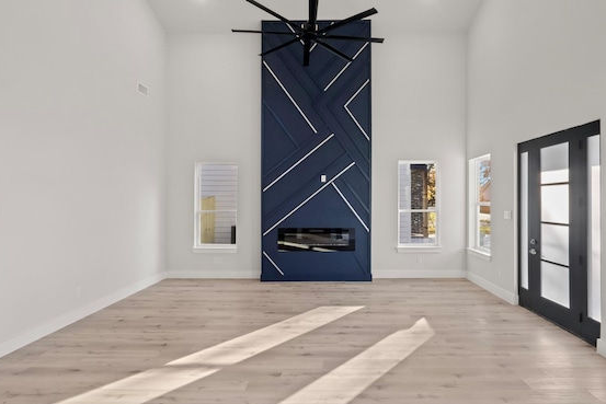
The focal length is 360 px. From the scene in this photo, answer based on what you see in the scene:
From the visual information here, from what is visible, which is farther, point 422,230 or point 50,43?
point 422,230

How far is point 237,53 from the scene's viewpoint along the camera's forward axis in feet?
21.2

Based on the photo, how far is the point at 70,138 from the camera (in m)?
4.19

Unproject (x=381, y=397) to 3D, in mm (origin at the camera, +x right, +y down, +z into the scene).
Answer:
(548, 1356, 2471)

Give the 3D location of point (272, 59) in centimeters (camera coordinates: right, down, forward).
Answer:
(-53, -251, 632)

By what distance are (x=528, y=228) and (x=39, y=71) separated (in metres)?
5.83

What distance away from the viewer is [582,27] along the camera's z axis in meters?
3.36

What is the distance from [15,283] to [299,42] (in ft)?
16.9

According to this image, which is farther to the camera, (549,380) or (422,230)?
(422,230)

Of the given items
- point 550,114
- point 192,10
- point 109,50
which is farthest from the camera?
point 192,10

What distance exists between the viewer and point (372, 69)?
21.0 ft

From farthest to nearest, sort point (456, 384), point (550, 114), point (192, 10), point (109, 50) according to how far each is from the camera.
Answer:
point (192, 10)
point (109, 50)
point (550, 114)
point (456, 384)

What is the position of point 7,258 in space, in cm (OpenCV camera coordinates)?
(-265, 51, 334)

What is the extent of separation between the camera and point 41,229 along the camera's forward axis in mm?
3755

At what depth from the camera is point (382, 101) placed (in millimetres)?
6389

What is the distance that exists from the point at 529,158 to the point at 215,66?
5260 millimetres

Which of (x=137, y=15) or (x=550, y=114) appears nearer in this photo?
(x=550, y=114)

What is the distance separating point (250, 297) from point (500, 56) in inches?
198

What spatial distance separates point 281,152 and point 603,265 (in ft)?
15.4

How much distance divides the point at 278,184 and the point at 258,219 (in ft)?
2.43

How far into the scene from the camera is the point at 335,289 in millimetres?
5675

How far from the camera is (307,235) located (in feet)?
20.8

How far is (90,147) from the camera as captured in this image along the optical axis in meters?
4.52
